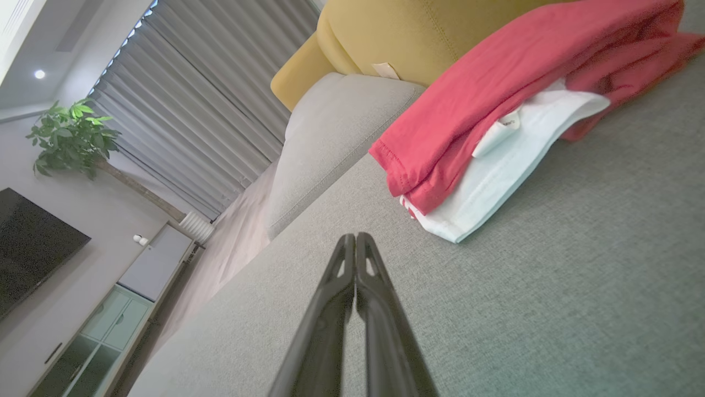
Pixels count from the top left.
Of the spot at pixel (489, 62) and the spot at pixel (171, 214), the one nearer the lens is the spot at pixel (489, 62).
Of the spot at pixel (211, 37) and the spot at pixel (69, 260), the one nearer the lens is the spot at pixel (69, 260).
Of the spot at pixel (249, 23) and the spot at pixel (494, 304), the one nearer the lens is the spot at pixel (494, 304).
